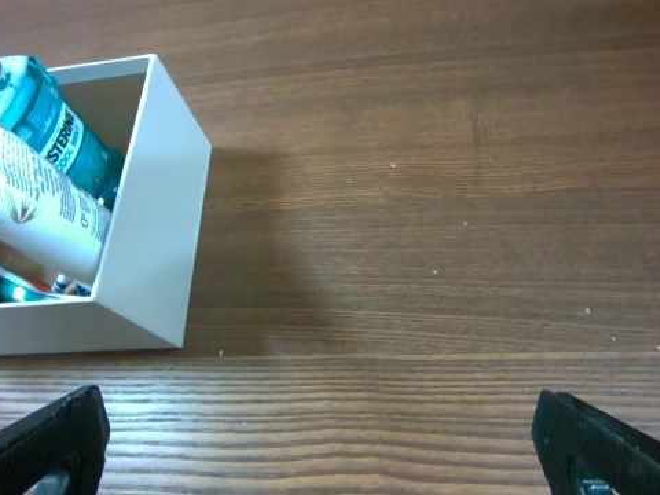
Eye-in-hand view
depth of the surface at (172,426)
Use mm. A rough figure will do. -> about 296 mm
Which is nearer to the camera, would you say: the surface at (469,358) or the surface at (558,143)? -> the surface at (469,358)
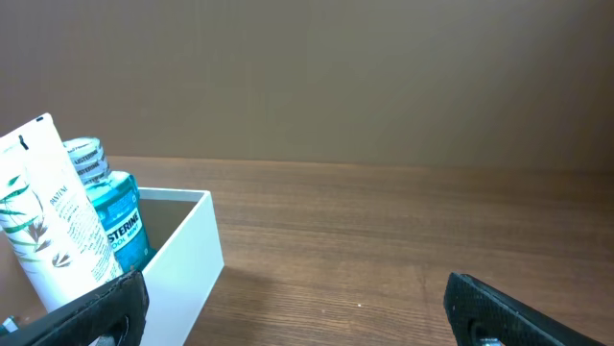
depth of the surface at (448,119)
Use mm. A rough figure will do. -> about 559 mm
Which is nearer to the camera, would you say: the surface at (528,16) or the surface at (358,305)? -> the surface at (358,305)
